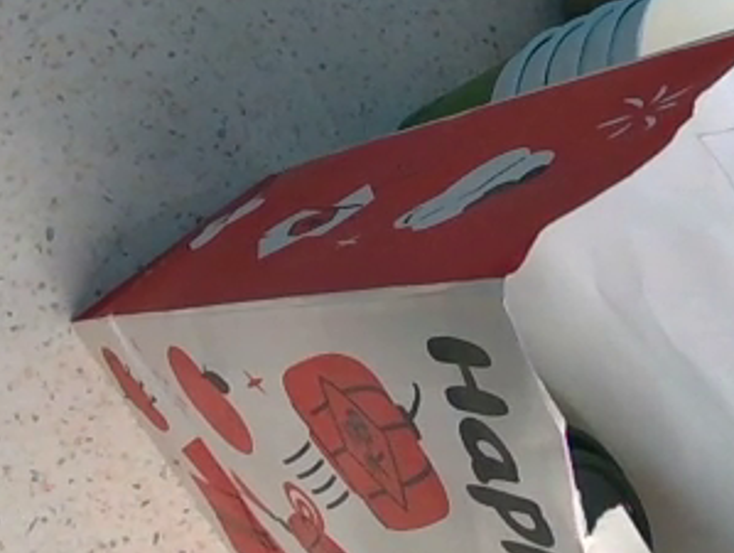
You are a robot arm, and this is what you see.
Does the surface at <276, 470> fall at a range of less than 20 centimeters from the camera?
no

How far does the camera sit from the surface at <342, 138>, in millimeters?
442 millimeters

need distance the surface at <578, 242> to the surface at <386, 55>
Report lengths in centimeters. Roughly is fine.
19 centimeters

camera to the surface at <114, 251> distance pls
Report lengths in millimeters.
379 millimeters

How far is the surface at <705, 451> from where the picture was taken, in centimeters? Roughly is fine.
33 centimeters

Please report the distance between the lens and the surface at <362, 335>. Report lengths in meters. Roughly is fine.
0.19 meters

